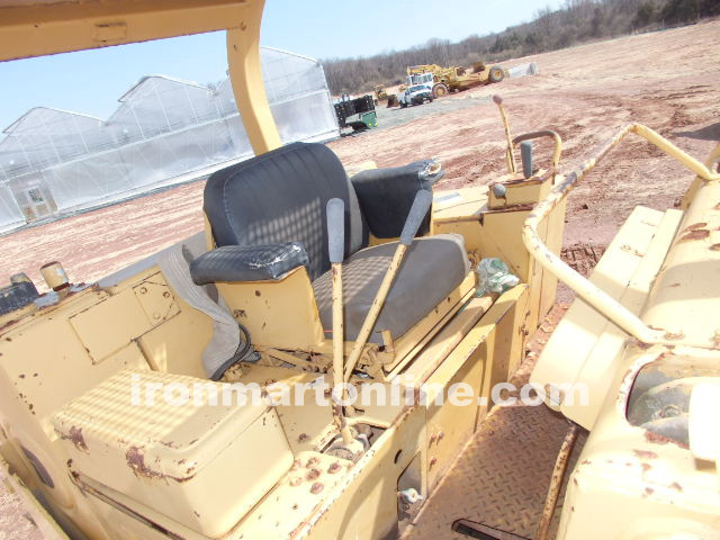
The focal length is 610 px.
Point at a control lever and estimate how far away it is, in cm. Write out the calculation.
Pixel: (338, 303)
Edge pixels: (335, 199), (344, 442)
Apparent size = √((344 - 335)² + (442 - 199)²) = 243 px
True size ≈ 63.1 cm
Distance = focal length × true size / apparent size = 610 × 63.1 / 243 = 158.4 cm
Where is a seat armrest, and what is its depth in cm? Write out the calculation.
Pixel: (248, 262)
Edge pixels: (190, 270), (306, 255)
Apparent size = √((306 - 190)² + (270 - 255)²) = 117 px
True size ≈ 31.2 cm
Distance = focal length × true size / apparent size = 610 × 31.2 / 117 = 162.7 cm
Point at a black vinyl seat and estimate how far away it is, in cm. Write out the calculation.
Pixel: (302, 222)
Edge pixels: (205, 190), (461, 280)
Apparent size = √((461 - 205)² + (280 - 190)²) = 271 px
True size ≈ 88.7 cm
Distance = focal length × true size / apparent size = 610 × 88.7 / 271 = 199.7 cm
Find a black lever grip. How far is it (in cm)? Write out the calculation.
Pixel: (335, 230)
Edge pixels: (335, 199), (336, 261)
Apparent size = √((336 - 335)² + (261 - 199)²) = 62 px
True size ≈ 16.1 cm
Distance = focal length × true size / apparent size = 610 × 16.1 / 62 = 158.4 cm
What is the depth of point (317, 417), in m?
1.687
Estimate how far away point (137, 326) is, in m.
1.788
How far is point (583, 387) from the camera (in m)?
1.364
